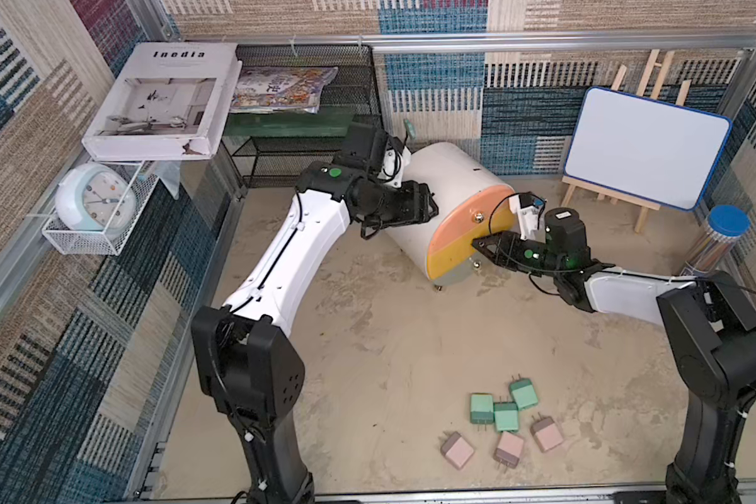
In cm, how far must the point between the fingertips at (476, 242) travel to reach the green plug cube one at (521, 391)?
28.9
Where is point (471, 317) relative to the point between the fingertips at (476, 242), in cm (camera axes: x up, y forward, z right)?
-15.7, 5.3, -0.7
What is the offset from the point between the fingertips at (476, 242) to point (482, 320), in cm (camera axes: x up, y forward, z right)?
-16.3, 5.2, 1.5
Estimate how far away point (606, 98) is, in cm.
103.4
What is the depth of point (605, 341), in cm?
95.5
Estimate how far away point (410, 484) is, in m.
0.791
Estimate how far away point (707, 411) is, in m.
0.562
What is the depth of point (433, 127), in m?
1.157
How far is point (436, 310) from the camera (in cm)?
100.0
